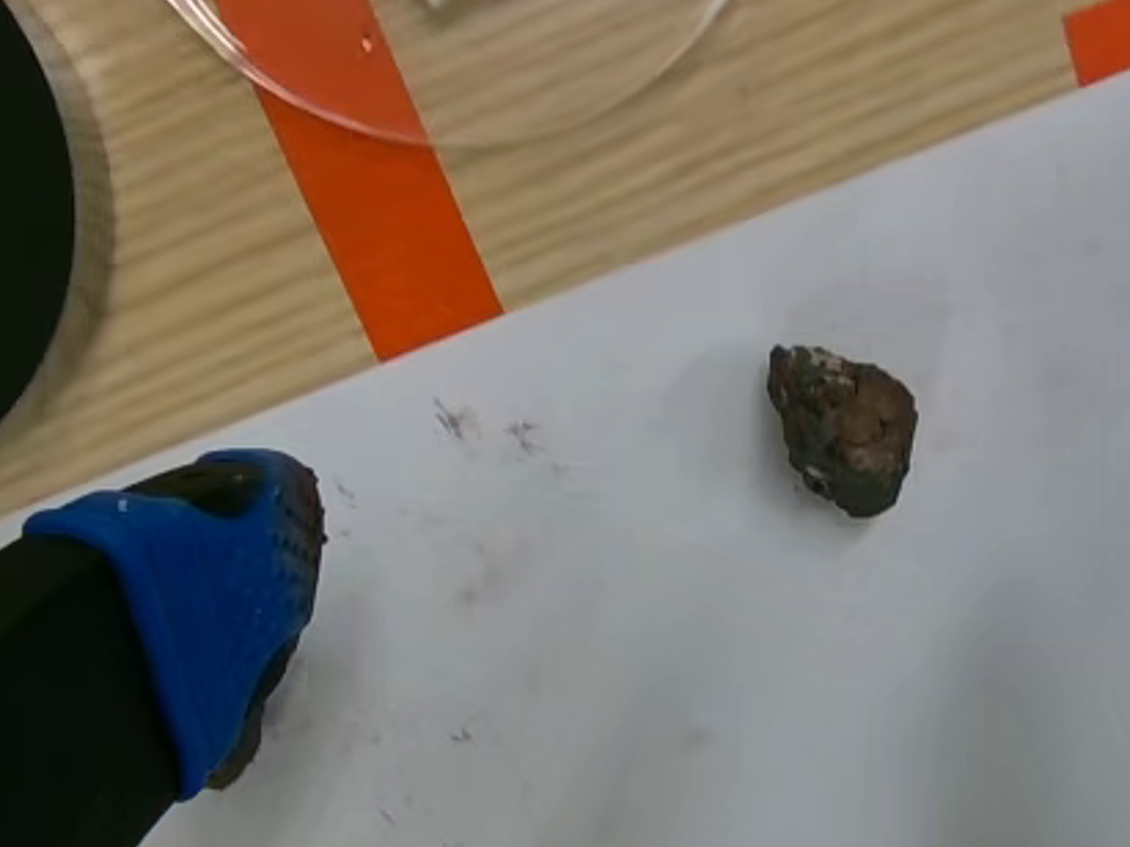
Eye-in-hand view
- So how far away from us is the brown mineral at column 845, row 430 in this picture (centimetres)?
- The camera is 14.8 cm from the brown mineral at column 845, row 430.
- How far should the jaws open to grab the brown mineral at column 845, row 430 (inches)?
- 0.7 in, roughly.
